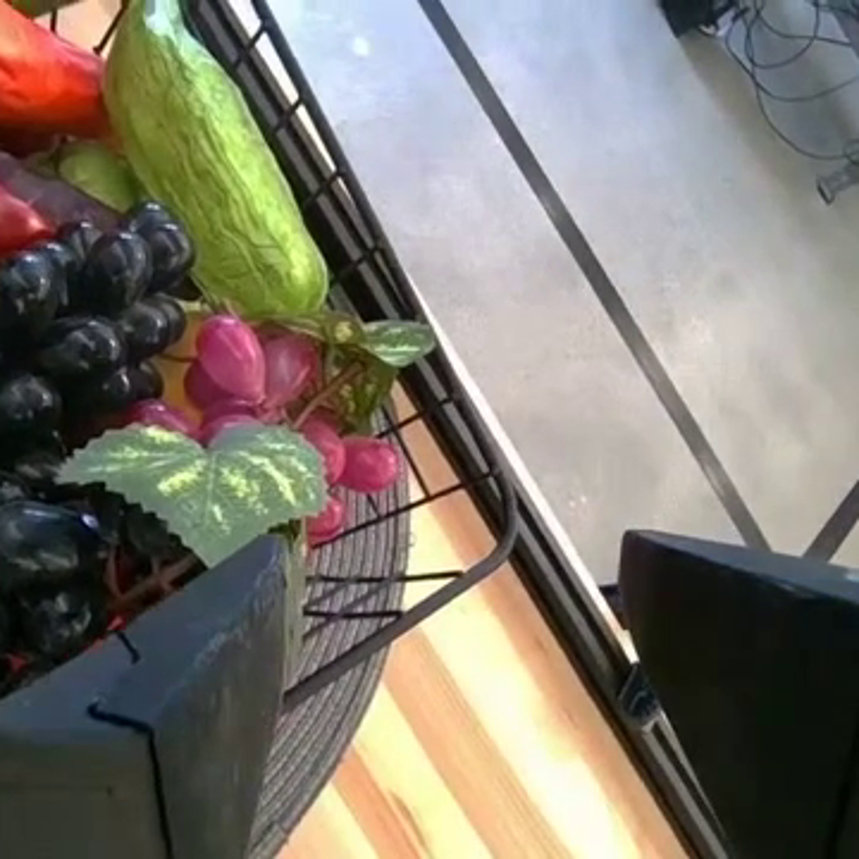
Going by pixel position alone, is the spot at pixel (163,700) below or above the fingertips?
below
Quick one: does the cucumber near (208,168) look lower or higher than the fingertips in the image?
higher
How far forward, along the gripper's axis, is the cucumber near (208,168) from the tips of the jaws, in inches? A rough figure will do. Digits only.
6
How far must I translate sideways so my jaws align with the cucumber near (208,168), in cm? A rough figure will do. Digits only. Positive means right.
-7
